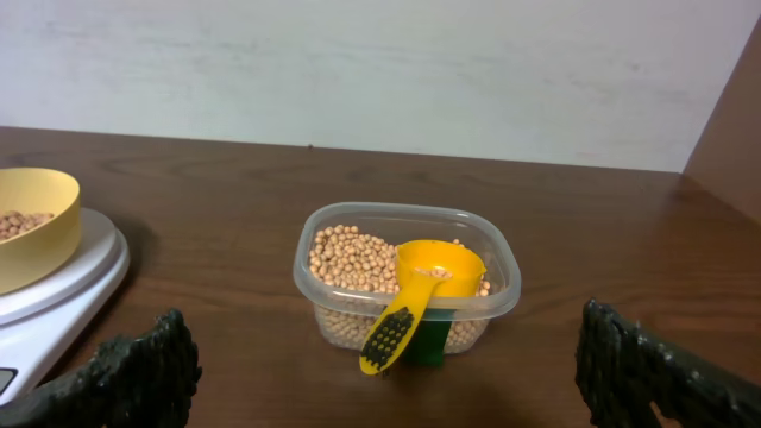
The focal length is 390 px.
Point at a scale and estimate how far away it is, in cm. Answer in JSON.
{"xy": [49, 309], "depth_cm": 26.6}
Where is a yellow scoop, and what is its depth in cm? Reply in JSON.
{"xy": [423, 256], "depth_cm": 31.1}
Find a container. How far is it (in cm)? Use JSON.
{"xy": [347, 308], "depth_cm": 23.7}
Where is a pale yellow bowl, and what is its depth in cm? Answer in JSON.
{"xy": [38, 190], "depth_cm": 30.8}
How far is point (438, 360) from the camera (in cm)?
28.0
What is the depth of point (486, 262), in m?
0.311
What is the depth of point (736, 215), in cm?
54.3
